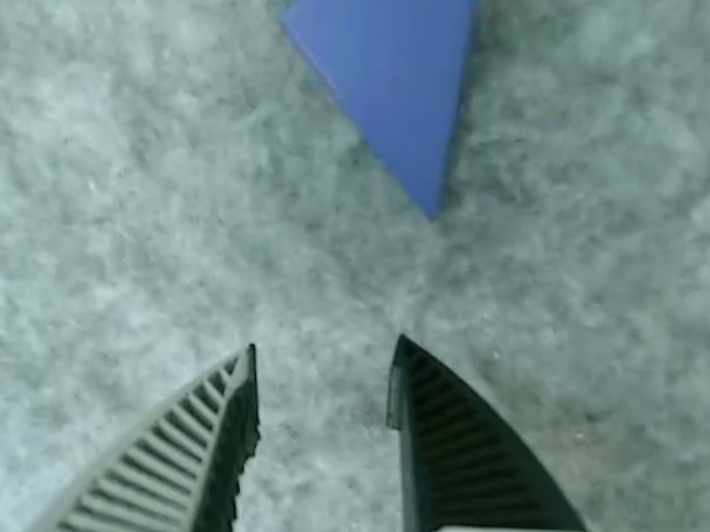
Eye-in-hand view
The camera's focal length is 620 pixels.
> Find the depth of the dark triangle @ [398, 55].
4.4in
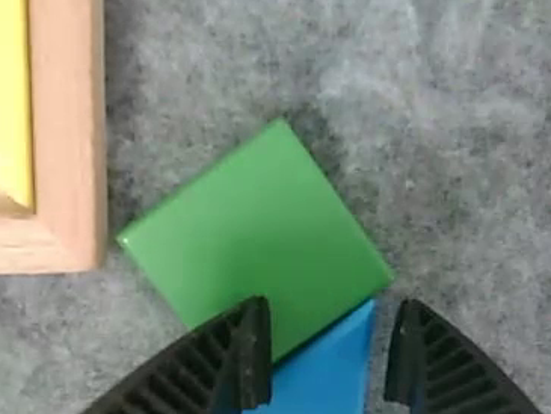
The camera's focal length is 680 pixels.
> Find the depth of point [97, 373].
5.1in
